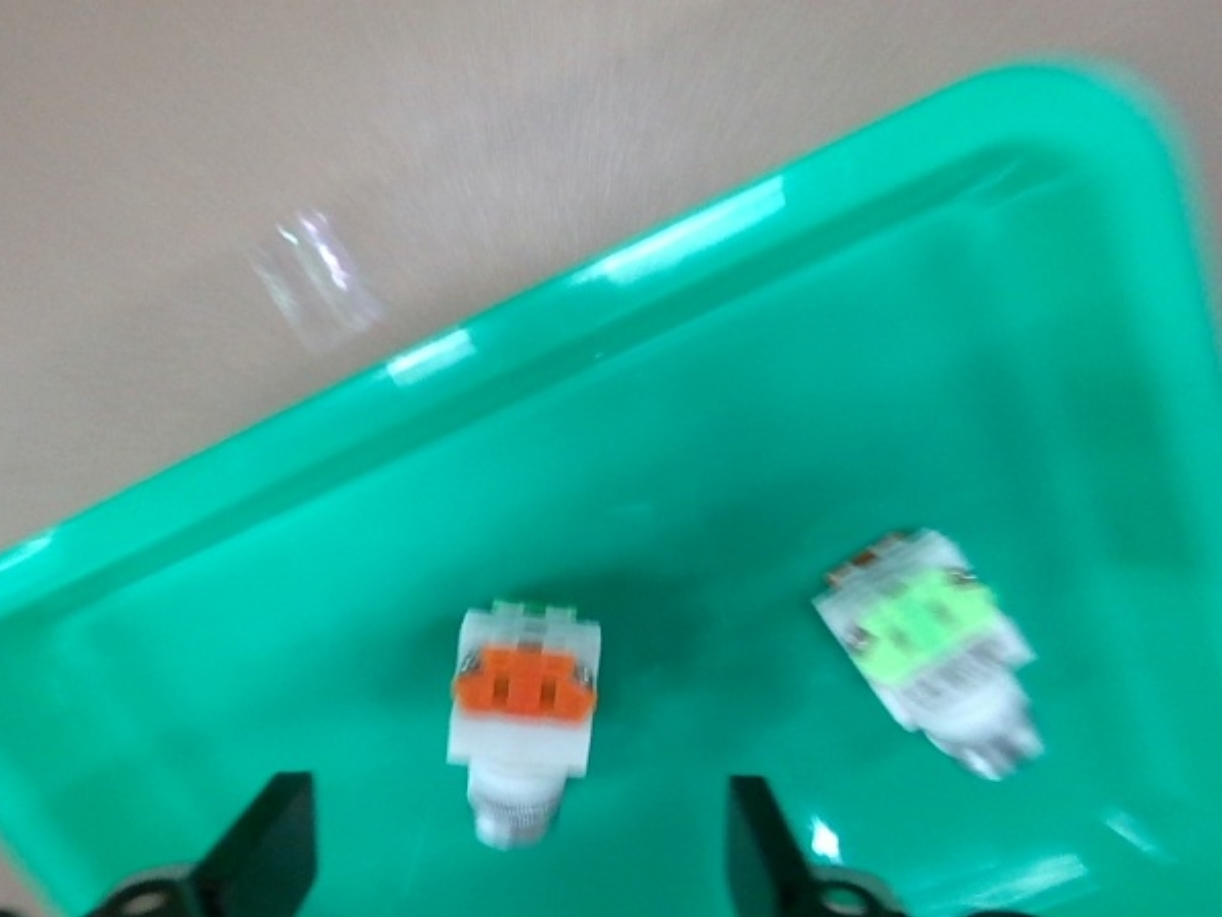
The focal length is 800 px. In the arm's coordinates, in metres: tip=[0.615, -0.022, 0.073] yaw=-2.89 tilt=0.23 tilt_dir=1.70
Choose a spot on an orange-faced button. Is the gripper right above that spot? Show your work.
Orange-faced button: at (521, 712)
Going straight down, the gripper lands at: (534, 708)
Gap right in the image ≈ -0.003 m
Gap up in the image ≈ -0.001 m
Image right, in the arm's axes = (cos(yaw), sin(yaw)) = (cos(-2.89), sin(-2.89)) = (-0.969, -0.249)
Image up, in the arm's axes = (-sin(yaw), cos(yaw)) = (0.249, -0.969)
Move = gap right * image right + gap up * image up = -0.003 * (-0.969, -0.249) + (-0.001) * (0.249, -0.969) = (0.003, 0.002) m
New position = tip + move = (0.615, -0.022) + (0.003, 0.002) = (0.618, -0.020) m
Length of the move = sqrt(0.003^2 + 0.002^2) = 0.004 m
Lined up (within 0.02 m)? 0.004 < 0.02, so yes
